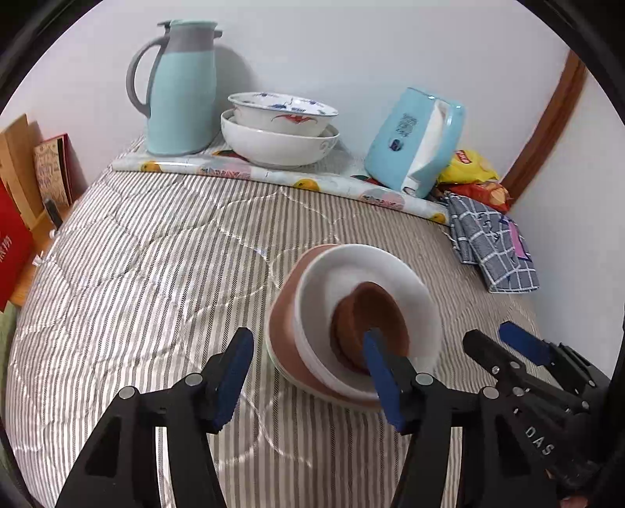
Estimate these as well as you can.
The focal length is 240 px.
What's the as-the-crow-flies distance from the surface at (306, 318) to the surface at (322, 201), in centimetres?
About 23.2 cm, straight-line.
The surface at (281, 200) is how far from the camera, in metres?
0.320 m from the camera.
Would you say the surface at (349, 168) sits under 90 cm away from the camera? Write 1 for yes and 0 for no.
1
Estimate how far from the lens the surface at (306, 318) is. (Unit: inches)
I'd say 6.0 in.
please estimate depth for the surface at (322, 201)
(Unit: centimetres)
Looks like 34.2 cm.
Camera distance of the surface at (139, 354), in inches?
Approximately 6.5 in.
